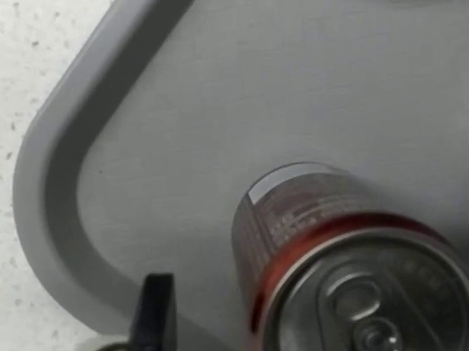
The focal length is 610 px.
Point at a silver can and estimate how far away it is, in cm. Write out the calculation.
Pixel: (361, 294)
Endpoints: (250, 315), (467, 272)
Apparent size = √((467 − 250)² + (315 − 272)²) = 221 px
Actual size ≈ 5.6 cm
Depth = focal length × actual size ÷ apparent size = 610 × 5.6 ÷ 221 = 15.5 cm
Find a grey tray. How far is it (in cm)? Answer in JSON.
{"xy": [346, 51], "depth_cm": 23.0}
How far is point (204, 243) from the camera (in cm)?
24.4
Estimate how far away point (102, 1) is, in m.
0.223
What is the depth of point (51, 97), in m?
0.221
